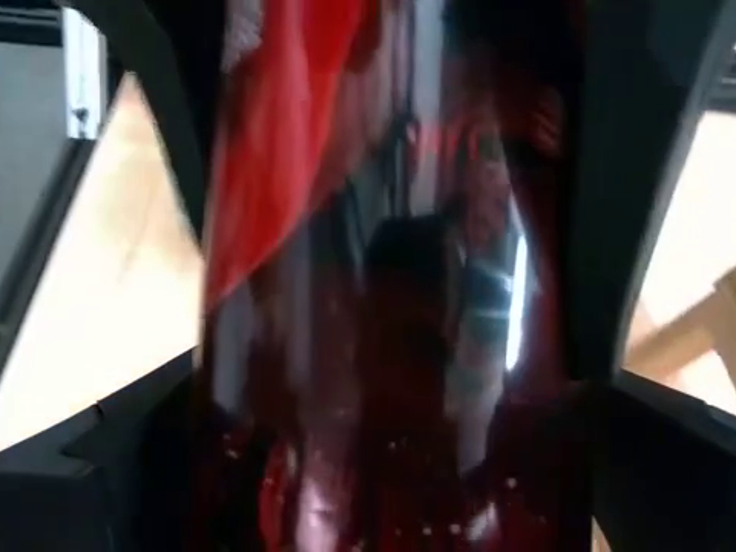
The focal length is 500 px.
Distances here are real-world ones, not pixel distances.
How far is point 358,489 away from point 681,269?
0.39 m

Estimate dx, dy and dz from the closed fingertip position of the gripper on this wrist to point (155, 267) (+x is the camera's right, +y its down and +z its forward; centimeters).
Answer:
(-14.3, -2.4, 20.4)

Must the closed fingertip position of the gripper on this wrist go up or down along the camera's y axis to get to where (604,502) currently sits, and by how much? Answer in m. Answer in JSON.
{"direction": "down", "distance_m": 0.020}

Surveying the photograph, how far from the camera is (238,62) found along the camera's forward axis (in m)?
0.07

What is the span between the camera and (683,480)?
6.9 centimetres

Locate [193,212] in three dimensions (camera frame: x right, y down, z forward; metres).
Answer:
(-0.037, -0.013, 0.103)

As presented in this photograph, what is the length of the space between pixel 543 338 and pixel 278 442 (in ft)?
0.13

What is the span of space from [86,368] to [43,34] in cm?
32.2

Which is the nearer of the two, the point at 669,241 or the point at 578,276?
the point at 578,276

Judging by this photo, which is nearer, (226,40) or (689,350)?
(226,40)

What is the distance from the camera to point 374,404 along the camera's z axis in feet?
0.22

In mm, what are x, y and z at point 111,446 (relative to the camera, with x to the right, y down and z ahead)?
(-32, 22, 61)

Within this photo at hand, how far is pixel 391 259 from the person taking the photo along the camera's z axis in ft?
0.21

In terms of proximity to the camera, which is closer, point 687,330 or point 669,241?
point 687,330

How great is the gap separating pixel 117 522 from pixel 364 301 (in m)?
0.04

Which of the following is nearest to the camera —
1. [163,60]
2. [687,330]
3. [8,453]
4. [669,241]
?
[8,453]

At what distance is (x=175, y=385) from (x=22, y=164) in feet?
1.18

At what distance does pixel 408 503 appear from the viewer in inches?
2.57

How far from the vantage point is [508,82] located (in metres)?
0.07

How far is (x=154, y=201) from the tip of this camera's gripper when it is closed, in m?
0.29

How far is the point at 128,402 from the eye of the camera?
0.07m

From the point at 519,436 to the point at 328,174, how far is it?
4.4 centimetres

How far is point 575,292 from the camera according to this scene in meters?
0.07

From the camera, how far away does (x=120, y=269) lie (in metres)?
0.31

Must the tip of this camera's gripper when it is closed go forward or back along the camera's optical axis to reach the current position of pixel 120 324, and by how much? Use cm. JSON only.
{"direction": "forward", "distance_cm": 18.0}

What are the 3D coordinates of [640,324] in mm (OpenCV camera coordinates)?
(183, 33, 340)

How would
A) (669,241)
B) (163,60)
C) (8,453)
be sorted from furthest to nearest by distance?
(669,241), (163,60), (8,453)
